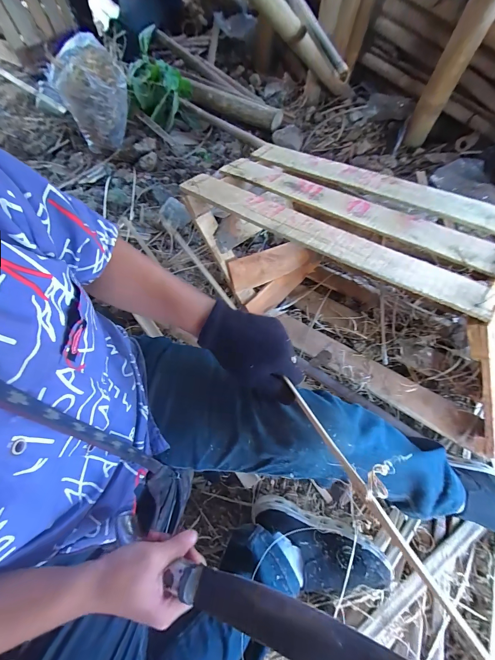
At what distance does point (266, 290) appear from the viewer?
0.778 meters

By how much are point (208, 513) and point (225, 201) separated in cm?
66.0

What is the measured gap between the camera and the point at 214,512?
2.093 feet

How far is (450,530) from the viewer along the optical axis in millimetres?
582

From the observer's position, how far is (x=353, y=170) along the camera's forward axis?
0.653 meters

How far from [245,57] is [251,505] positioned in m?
2.076

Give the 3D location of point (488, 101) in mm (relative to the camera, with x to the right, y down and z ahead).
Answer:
(795, -754, 956)

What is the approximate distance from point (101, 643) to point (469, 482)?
656mm

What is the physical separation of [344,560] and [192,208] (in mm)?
735

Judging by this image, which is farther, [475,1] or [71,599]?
[475,1]

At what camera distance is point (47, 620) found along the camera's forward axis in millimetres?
270

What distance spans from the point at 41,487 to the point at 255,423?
22.8 centimetres

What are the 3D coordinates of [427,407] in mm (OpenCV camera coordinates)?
(407, 176, 656)

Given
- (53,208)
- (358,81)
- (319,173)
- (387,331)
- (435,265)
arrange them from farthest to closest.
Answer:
(358,81)
(387,331)
(319,173)
(435,265)
(53,208)

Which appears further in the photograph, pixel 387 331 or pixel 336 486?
pixel 387 331

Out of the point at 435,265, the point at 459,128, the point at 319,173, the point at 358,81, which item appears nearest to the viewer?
the point at 435,265

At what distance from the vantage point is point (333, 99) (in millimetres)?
1229

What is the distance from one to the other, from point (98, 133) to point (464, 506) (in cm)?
158.3

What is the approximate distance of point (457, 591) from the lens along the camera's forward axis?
54.6cm

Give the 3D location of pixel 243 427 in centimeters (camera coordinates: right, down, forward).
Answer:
(-0.5, 12.4, 36.9)

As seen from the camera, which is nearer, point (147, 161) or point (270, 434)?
point (270, 434)

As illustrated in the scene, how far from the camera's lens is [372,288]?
85.2 cm

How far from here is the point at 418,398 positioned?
66.1 centimetres
